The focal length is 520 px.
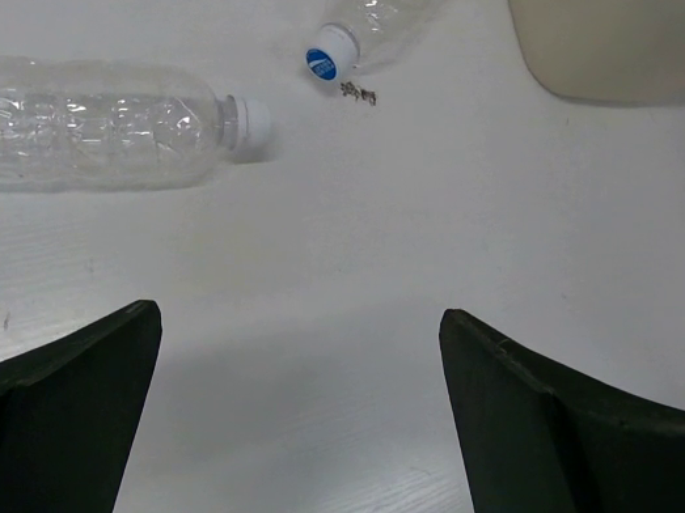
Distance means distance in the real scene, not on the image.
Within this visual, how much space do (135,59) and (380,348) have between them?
0.816 feet

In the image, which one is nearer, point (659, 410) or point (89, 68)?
point (659, 410)

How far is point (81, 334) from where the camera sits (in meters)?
0.11

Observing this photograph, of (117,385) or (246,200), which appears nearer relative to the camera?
(117,385)

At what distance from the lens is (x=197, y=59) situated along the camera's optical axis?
13.47 inches

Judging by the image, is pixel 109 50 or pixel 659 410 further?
pixel 109 50

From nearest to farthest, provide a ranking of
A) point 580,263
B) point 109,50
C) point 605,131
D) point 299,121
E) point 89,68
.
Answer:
point 89,68, point 109,50, point 299,121, point 580,263, point 605,131

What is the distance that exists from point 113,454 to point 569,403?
0.10 metres

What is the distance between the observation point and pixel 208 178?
0.33 meters

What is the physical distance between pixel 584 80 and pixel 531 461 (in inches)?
17.14

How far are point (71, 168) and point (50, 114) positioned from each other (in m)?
0.04

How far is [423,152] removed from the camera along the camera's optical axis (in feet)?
1.31

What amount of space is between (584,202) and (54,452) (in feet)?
1.50

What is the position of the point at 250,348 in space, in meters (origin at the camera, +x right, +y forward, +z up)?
(-0.057, 0.314, -0.057)

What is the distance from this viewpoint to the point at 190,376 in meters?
0.30

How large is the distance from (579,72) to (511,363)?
1.348ft

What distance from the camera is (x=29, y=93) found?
24.8 cm

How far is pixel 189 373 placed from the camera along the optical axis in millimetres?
296

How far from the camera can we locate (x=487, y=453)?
109mm

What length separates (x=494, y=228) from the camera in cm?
41.0

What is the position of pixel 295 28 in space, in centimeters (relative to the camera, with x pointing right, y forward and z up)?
(-3.5, 37.9, 16.9)

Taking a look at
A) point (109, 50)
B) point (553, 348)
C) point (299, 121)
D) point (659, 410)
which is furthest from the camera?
point (553, 348)

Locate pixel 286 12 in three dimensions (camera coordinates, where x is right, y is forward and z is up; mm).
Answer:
(-42, 378, 181)
